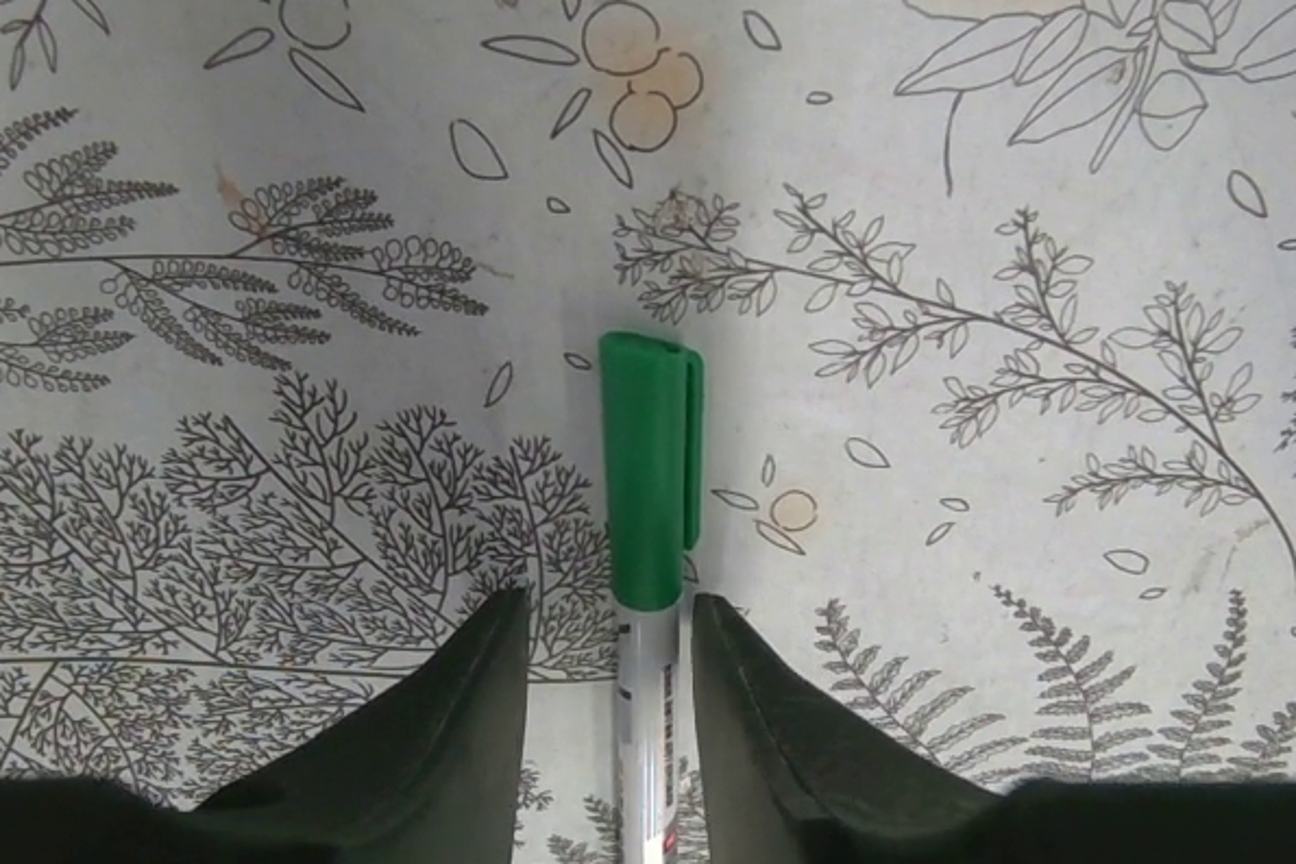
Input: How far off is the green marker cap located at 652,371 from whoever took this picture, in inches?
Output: 5.0 inches
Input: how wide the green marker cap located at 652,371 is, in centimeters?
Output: 1.4 centimeters
